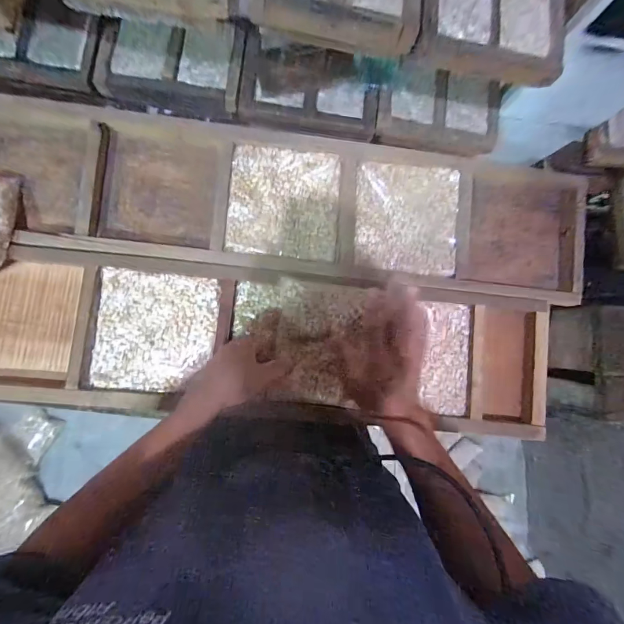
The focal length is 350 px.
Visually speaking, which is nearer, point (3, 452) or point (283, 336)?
point (283, 336)

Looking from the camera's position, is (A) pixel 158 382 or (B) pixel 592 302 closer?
(A) pixel 158 382

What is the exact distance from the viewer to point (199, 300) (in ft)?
1.74

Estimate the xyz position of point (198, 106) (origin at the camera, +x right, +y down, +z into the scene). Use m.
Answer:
(-0.191, -0.347, 0.593)

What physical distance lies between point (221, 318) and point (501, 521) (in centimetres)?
143.1

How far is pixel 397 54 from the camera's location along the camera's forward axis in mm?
506

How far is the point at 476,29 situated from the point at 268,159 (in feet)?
1.13

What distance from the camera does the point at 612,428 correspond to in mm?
1245

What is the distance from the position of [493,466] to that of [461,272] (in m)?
1.09

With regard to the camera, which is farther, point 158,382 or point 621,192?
point 621,192

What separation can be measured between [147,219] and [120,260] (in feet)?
0.27

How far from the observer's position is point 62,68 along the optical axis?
1.902ft

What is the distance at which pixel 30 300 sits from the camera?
1.732 feet

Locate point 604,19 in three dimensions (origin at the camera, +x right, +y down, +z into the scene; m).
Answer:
(0.396, -0.396, 0.476)

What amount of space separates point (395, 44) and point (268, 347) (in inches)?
18.04

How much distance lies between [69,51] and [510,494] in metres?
1.82

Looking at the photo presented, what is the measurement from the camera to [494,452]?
130.8 cm

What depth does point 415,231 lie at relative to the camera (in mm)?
572

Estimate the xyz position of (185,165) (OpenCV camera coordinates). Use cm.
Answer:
(-20.3, -23.4, 56.4)

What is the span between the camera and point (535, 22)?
19.85 inches

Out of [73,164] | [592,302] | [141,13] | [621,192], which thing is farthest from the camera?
[592,302]

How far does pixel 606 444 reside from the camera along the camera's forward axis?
1.28 m

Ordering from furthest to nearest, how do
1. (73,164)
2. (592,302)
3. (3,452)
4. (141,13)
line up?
(592,302)
(3,452)
(73,164)
(141,13)
